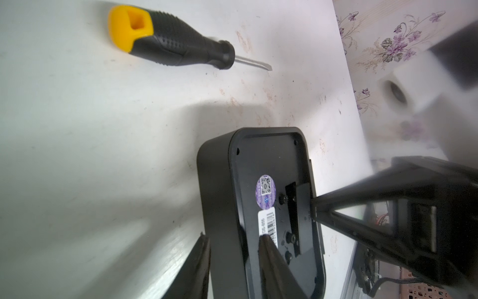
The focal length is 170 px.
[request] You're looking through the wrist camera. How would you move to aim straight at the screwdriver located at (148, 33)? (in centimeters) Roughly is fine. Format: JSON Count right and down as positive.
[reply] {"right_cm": -5, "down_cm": -10}
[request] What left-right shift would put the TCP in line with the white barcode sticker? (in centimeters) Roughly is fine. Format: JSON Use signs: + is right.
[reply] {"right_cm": 2}
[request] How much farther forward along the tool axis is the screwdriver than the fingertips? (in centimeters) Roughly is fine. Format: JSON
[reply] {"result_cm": 4}
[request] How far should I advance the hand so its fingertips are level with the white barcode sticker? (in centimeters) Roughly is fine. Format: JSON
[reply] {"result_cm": 2}
